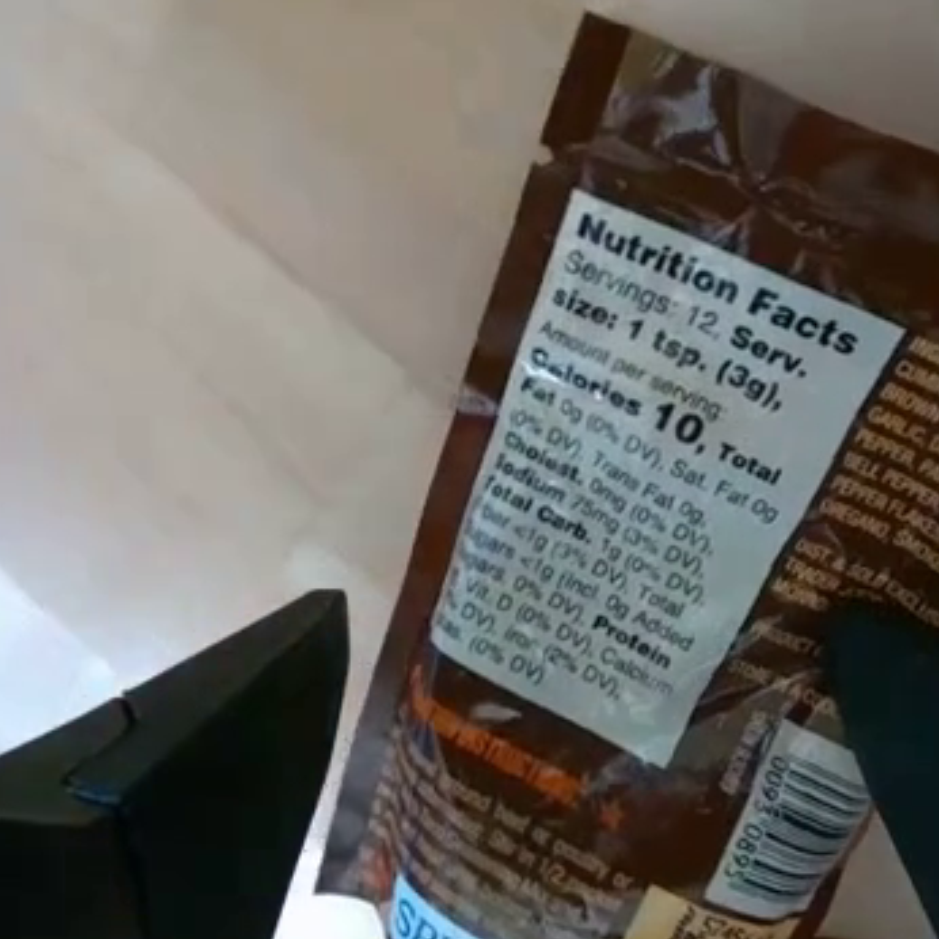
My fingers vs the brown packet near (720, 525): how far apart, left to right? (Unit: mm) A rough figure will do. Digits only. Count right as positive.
14
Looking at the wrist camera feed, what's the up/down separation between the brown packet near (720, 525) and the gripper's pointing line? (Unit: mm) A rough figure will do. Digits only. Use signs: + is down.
-17
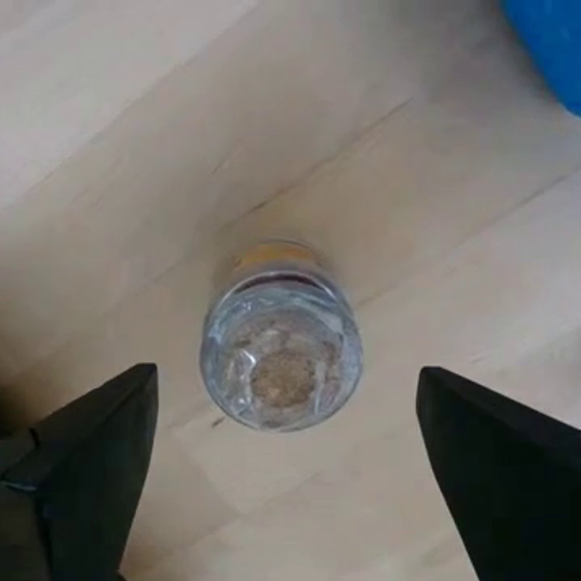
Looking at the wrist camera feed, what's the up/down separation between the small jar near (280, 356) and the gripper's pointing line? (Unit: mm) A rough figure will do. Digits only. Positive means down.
-2
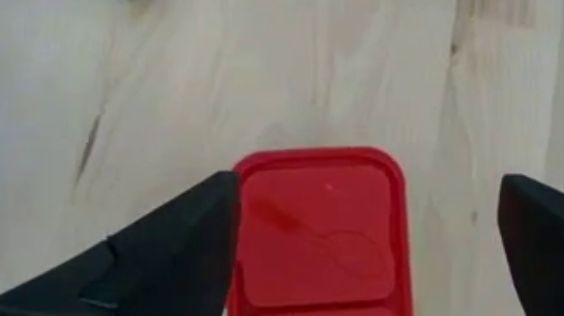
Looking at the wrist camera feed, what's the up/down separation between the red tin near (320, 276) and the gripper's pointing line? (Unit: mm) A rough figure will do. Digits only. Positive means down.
35
